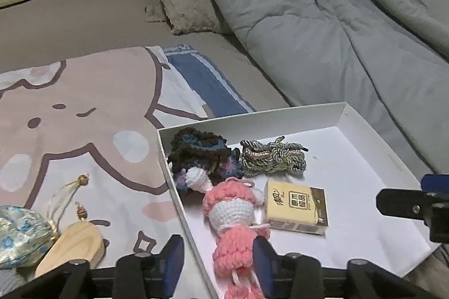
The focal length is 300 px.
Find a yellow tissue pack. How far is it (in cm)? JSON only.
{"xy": [293, 206], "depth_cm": 32.9}
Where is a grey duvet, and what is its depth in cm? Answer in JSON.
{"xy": [324, 20], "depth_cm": 55.8}
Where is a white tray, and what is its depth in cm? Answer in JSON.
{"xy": [349, 160], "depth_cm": 43.8}
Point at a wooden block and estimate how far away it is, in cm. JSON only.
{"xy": [82, 241], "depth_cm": 27.7}
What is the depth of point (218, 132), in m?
0.391
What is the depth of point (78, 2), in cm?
73.0
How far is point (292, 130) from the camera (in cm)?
45.1
